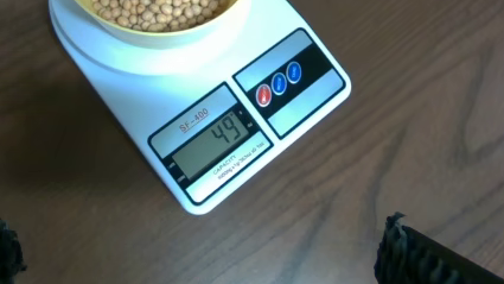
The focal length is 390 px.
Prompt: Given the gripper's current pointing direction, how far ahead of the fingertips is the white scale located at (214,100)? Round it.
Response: 17 centimeters along the approach axis.

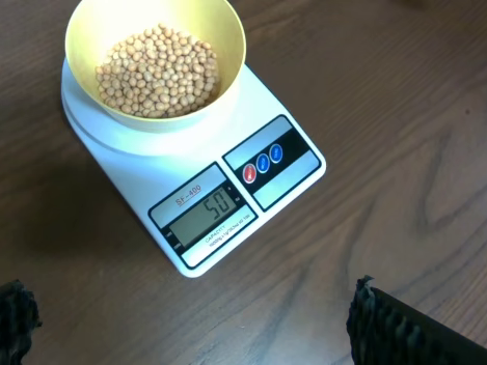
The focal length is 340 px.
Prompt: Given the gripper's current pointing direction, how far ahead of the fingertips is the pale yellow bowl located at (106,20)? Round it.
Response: 20 centimeters along the approach axis.

